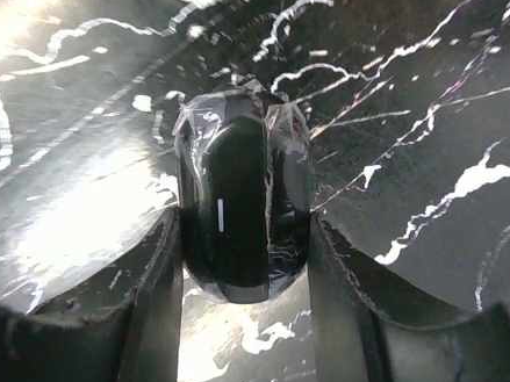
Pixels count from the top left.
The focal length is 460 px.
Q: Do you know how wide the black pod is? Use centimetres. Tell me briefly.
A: Approximately 3.9 centimeters.
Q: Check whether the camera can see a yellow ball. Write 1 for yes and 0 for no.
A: 0
